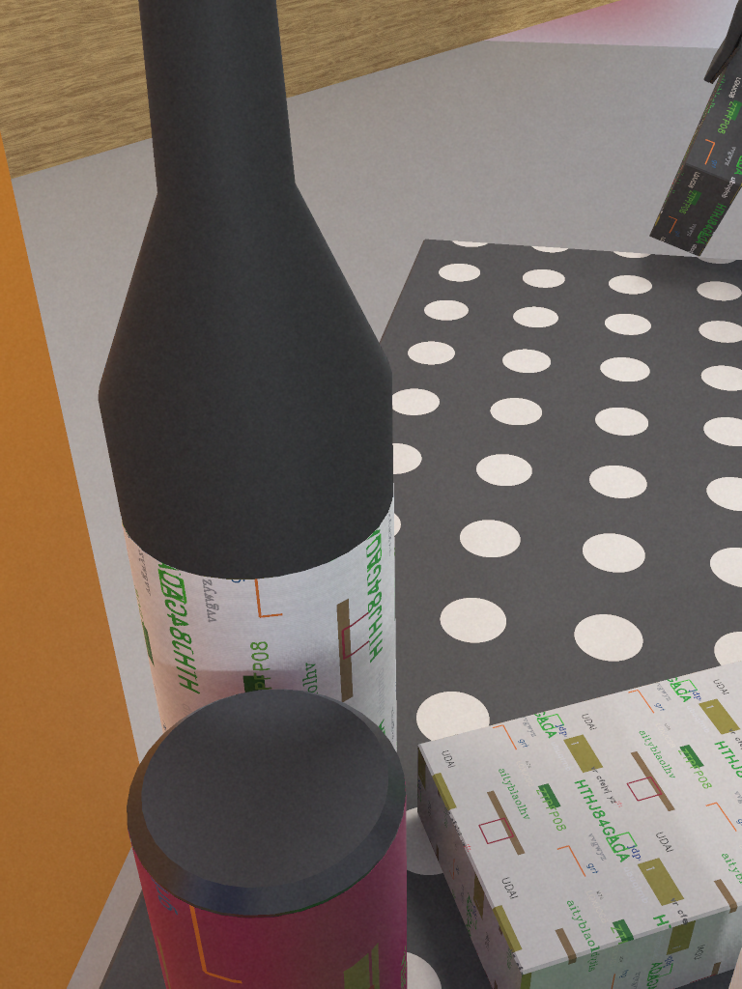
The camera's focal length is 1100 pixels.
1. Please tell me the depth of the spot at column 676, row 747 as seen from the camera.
37.5 centimetres
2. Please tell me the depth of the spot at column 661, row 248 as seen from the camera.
260.8 centimetres
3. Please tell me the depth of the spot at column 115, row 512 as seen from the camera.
181.7 centimetres
